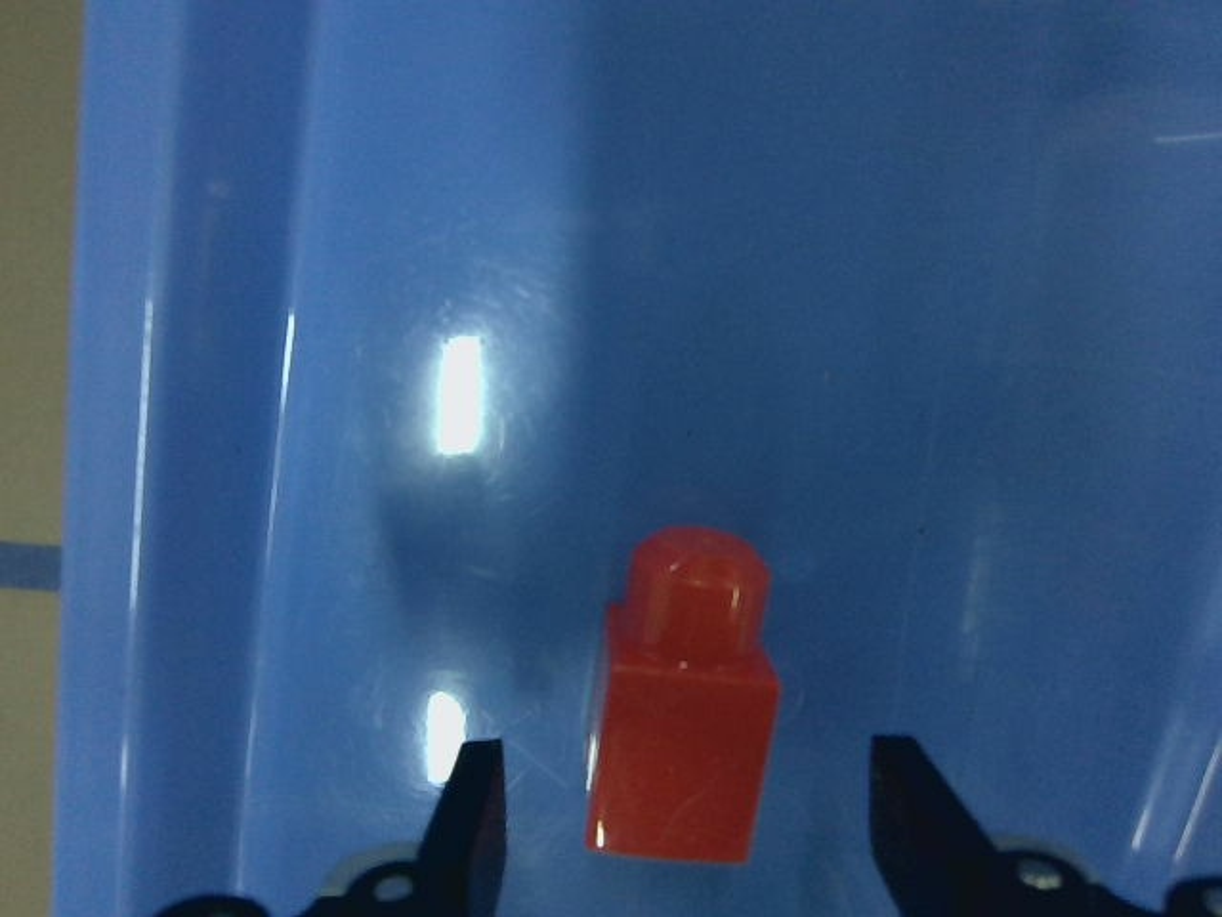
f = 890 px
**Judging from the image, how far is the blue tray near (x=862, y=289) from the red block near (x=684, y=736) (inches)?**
3.8 in

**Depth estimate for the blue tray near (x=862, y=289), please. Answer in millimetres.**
181 mm

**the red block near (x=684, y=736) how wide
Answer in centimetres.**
3.3 cm

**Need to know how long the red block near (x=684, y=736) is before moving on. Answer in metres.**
0.064 m

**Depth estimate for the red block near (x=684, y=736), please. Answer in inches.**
6.6 in

